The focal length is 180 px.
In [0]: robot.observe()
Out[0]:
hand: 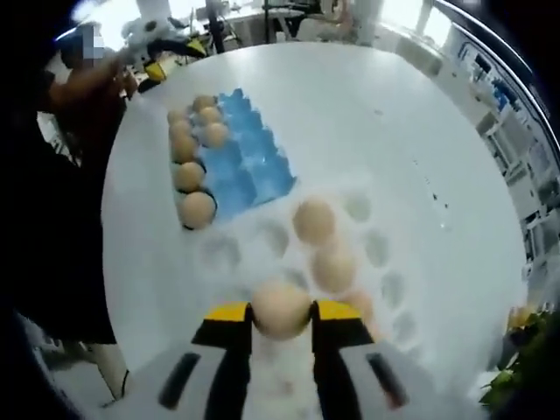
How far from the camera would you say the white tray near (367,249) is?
Around 17.9 centimetres
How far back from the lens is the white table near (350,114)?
Around 28.7 centimetres
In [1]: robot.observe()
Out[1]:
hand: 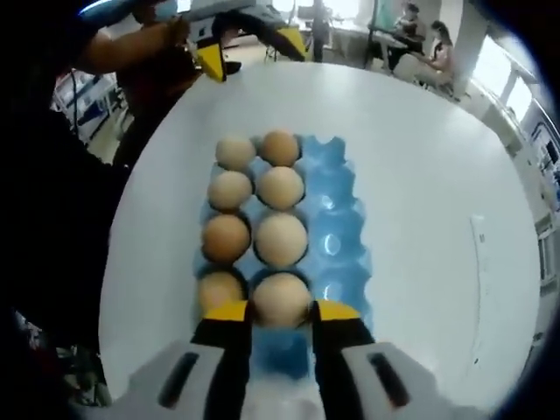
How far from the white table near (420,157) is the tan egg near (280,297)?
Around 28.0 centimetres
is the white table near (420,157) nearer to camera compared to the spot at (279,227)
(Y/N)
N
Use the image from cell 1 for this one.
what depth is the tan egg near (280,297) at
Around 10.3 centimetres
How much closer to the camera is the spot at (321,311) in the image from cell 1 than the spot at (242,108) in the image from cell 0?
16.7 centimetres
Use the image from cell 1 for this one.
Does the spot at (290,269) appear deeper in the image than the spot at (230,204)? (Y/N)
N
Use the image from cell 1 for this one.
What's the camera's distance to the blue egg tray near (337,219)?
Around 15.7 centimetres
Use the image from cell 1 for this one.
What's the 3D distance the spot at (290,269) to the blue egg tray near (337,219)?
Around 6.2 centimetres
